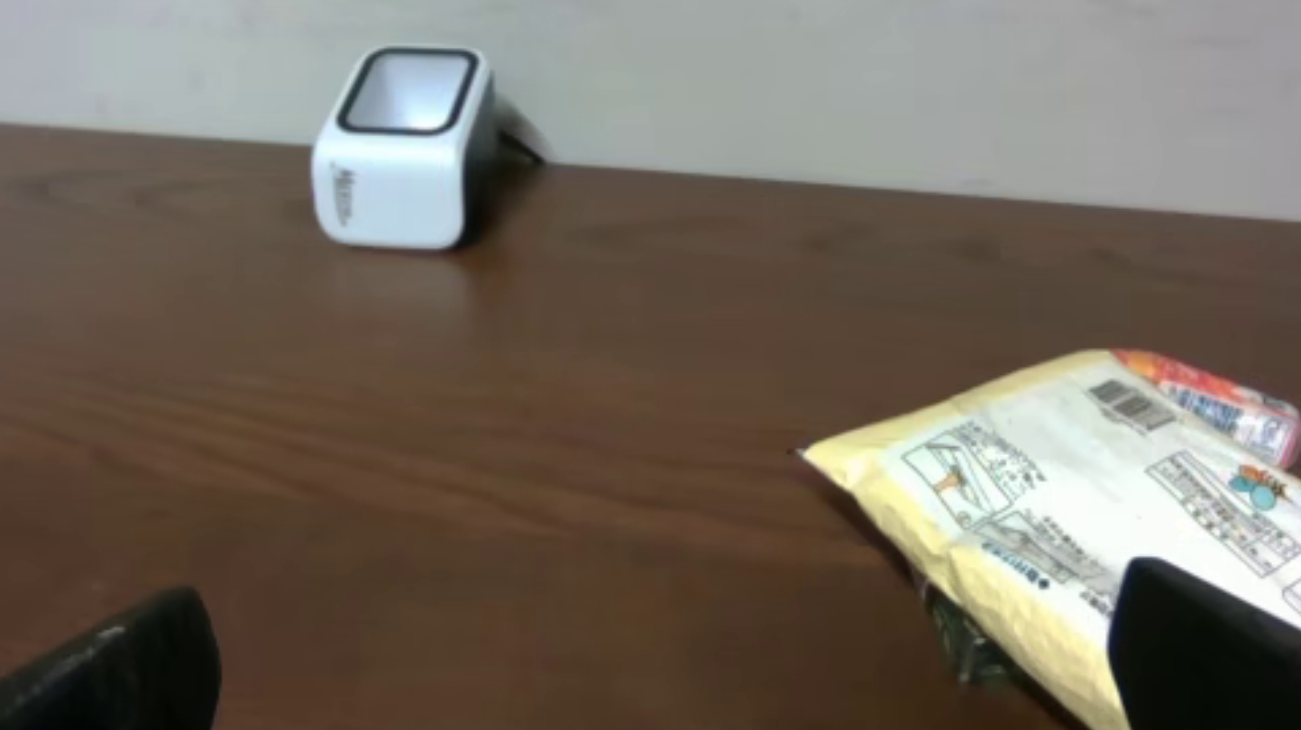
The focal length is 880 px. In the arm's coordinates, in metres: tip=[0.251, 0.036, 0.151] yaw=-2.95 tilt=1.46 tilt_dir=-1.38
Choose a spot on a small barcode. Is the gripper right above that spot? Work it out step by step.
Small barcode: pixel (1145, 412)
Going straight down, the gripper lands: below the picture
Gap right in the picture: about 0.167 m
Gap up in the picture: about 0.179 m
Picture right, in the arm's axes = (cos(yaw), sin(yaw)) = (cos(-2.95), sin(-2.95)) = (-0.982, -0.190)
Picture up, in the arm's axes = (-sin(yaw), cos(yaw)) = (0.190, -0.982)
Move = gap right * picture right + gap up * picture up = 0.167 * (-0.982, -0.190) + 0.179 * (0.190, -0.982) = (-0.130, -0.208) m
New position = tip + move = (0.251, 0.036) + (-0.130, -0.208) = (0.121, -0.172) m
Distance to move = sqrt((-0.130)^2 + (-0.208)^2) = 0.245 m
Lined up (within 0.02 m)? 0.245 >= 0.02, so no
